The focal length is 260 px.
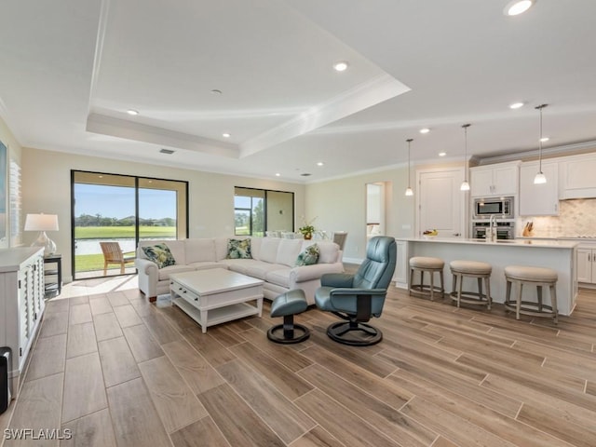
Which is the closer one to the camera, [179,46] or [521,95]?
[179,46]

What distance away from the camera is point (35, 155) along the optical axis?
16.0 feet

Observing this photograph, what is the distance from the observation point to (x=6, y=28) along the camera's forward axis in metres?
1.93

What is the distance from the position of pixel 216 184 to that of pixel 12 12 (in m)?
5.51

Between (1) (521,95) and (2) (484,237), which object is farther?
(2) (484,237)

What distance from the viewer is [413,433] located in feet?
5.04

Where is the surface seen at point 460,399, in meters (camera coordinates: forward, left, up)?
(1.83, -1.12, -1.22)

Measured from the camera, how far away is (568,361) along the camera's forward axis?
2.31m

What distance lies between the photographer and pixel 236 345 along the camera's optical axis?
261 cm

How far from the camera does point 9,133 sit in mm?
3945

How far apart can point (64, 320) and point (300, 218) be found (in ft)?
22.5

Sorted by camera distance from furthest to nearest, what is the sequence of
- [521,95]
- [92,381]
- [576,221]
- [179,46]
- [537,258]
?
[576,221] > [537,258] > [521,95] > [179,46] > [92,381]

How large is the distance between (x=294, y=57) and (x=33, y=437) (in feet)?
11.3

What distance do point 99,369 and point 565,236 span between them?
7.45 metres

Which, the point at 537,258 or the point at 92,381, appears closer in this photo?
the point at 92,381

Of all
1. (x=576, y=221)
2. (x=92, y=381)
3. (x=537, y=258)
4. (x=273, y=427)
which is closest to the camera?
(x=273, y=427)

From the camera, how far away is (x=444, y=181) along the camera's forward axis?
19.4ft

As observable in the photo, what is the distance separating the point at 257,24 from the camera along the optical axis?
2213 millimetres

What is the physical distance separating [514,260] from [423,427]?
3302 millimetres

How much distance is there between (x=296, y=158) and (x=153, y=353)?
454 cm

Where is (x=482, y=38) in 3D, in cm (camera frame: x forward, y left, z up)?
(207, -145, 145)

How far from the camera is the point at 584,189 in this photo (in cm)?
471

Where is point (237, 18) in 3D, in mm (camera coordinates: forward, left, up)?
(2141, 486, 1661)
